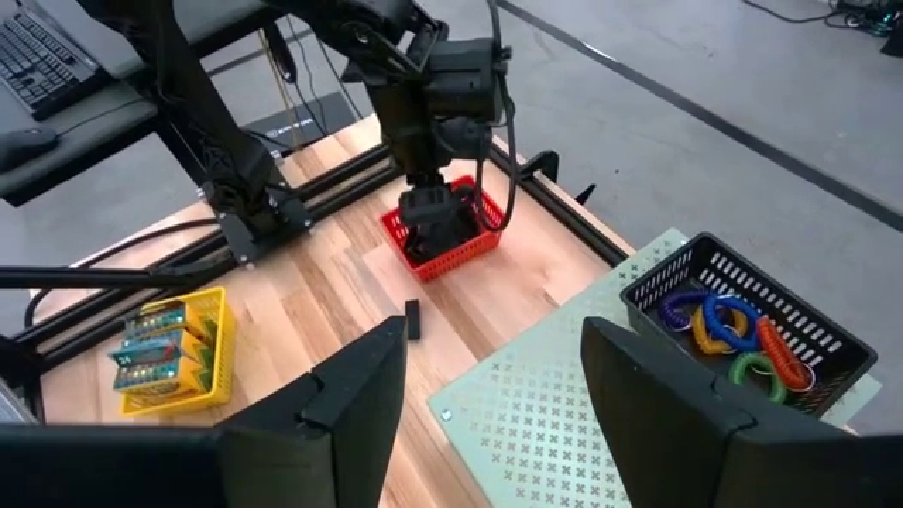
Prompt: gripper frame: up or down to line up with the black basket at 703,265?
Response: Down

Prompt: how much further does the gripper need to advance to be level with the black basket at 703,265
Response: 0.309 meters

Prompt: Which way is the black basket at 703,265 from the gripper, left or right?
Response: Right

